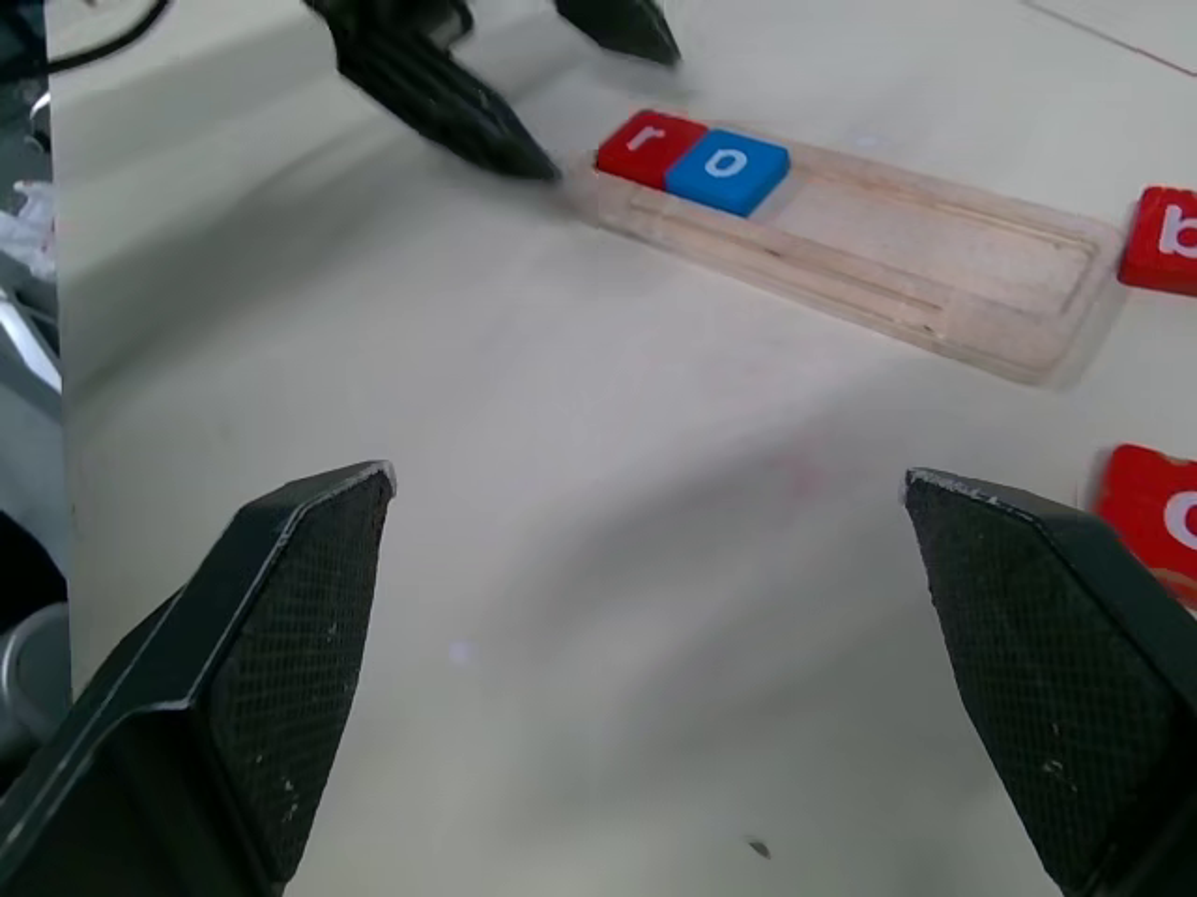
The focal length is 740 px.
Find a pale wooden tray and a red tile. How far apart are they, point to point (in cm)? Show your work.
Pale wooden tray: pixel (982, 279), depth ~ 20.1 cm
Red tile: pixel (642, 150), depth ~ 26.0 cm
Gap in the image plane ~ 10.7 cm
Depth gap = 26.0 - 20.1 = 5.9 cm
Total distance = sqrt(gap in the image plane**2 + depth gap**2) = sqrt(10.7**2 + 5.9**2) = 12.2 cm
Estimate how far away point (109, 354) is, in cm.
27.5
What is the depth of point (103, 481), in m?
0.239
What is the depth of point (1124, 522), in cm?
15.1
